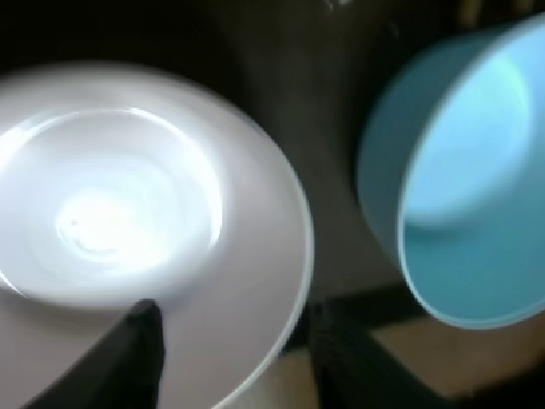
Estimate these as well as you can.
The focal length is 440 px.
The light-blue bowl at (500, 221) should sit in the middle of the final image. Adding canvas is not allowed, only trimming: which side, left or right? Left.
After a horizontal flip of this frame, like a selfie preview, where would the light-blue bowl at (500, 221) appear: right or left? Left.
